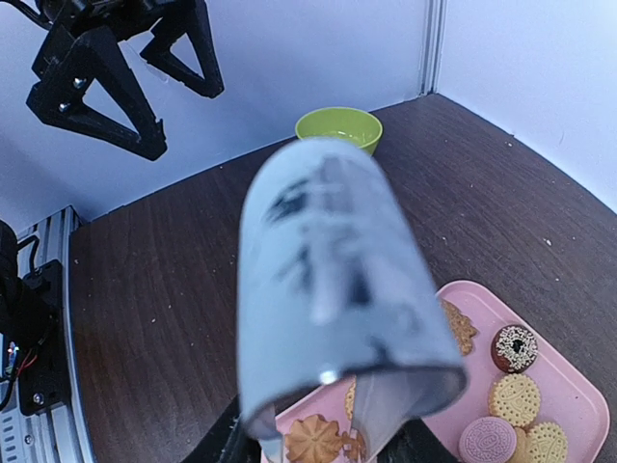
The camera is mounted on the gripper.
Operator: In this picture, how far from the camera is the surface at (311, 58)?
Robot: It's 19.0 in away.
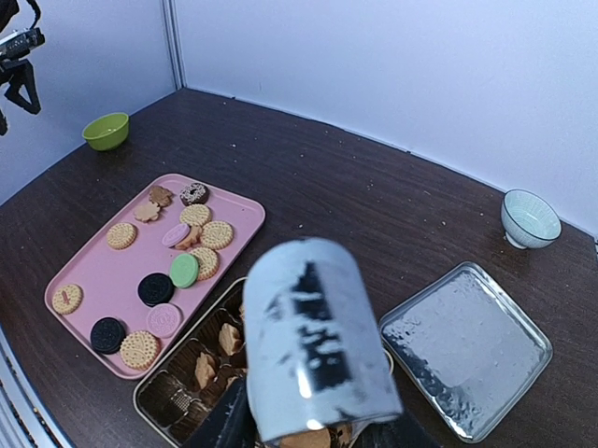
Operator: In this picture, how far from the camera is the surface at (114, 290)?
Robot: It's 14.2 in away.
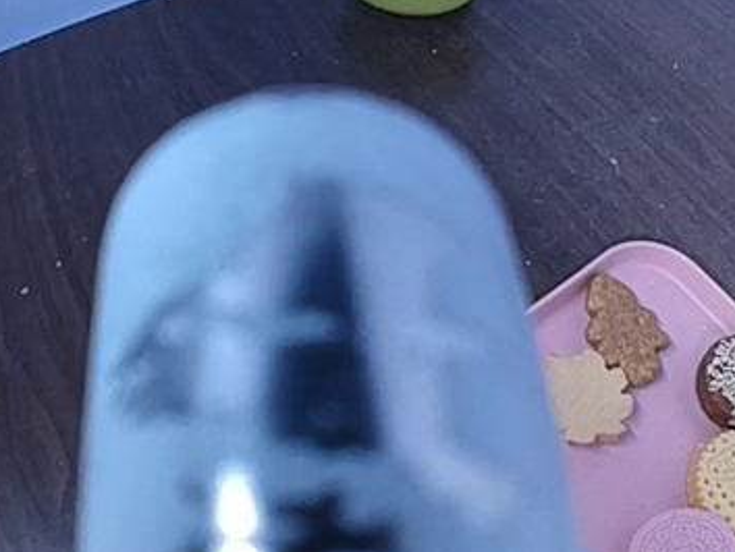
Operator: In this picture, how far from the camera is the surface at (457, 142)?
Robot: It's 14.8 in away.
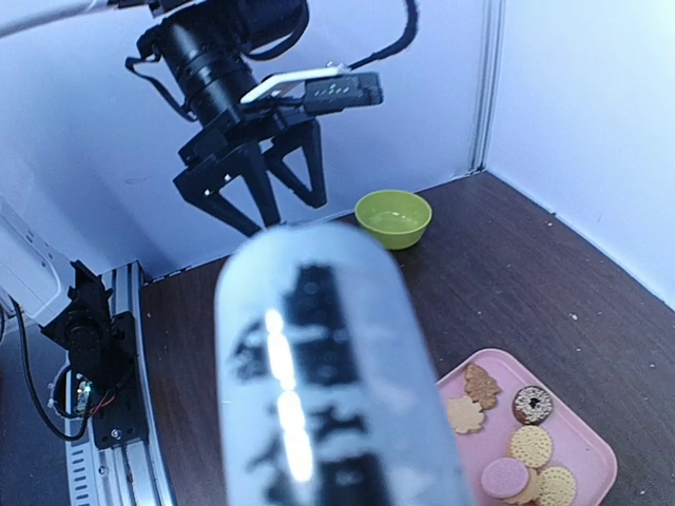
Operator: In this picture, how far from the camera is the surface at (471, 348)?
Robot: It's 15.6 in away.
